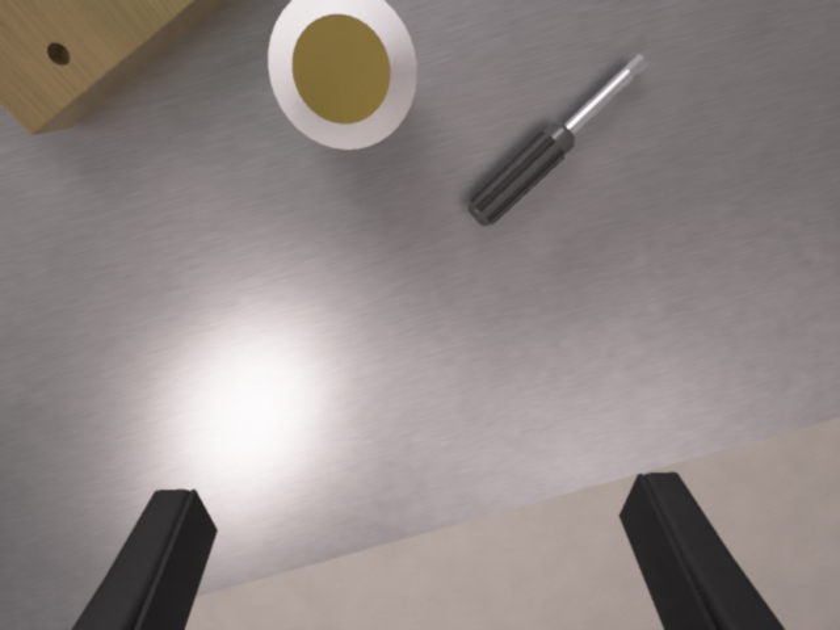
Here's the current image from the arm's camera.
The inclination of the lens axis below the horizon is 62 deg.
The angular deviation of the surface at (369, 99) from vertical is 90 deg.
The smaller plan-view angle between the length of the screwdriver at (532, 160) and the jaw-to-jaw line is 43 deg.
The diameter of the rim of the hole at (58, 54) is 0.9 cm.
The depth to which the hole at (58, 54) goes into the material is 0.7 cm.
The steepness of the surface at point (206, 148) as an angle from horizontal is 0 deg.
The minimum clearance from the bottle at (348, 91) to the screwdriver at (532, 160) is 6.7 cm.
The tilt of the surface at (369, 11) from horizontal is 57 deg.
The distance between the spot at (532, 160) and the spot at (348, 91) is 14.2 cm.
